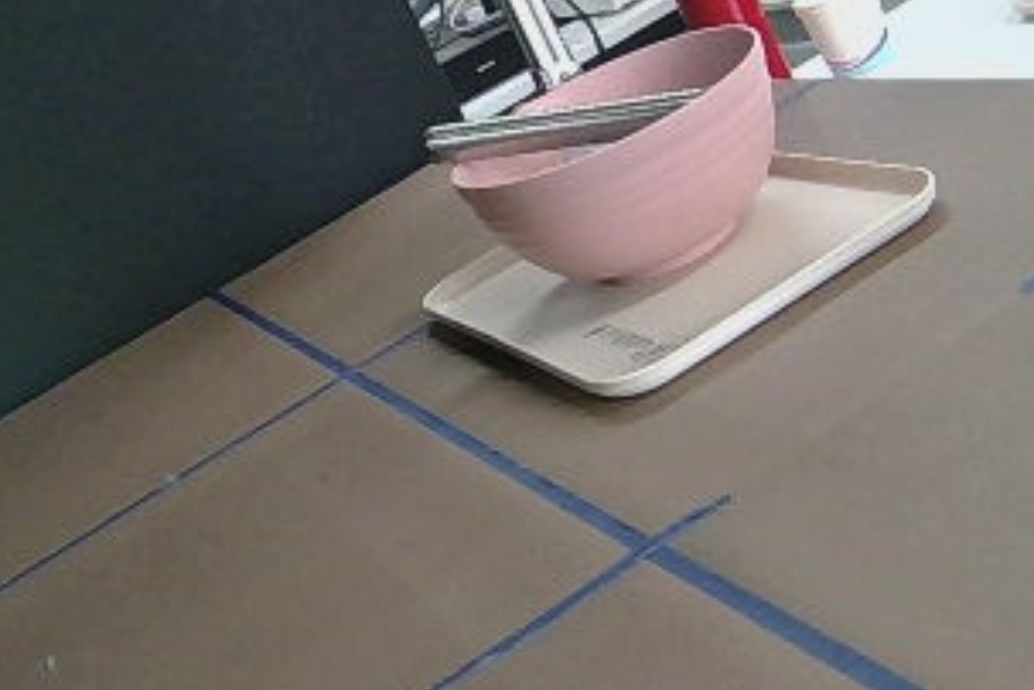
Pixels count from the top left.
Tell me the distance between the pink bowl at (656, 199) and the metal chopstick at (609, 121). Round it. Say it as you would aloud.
eight centimetres
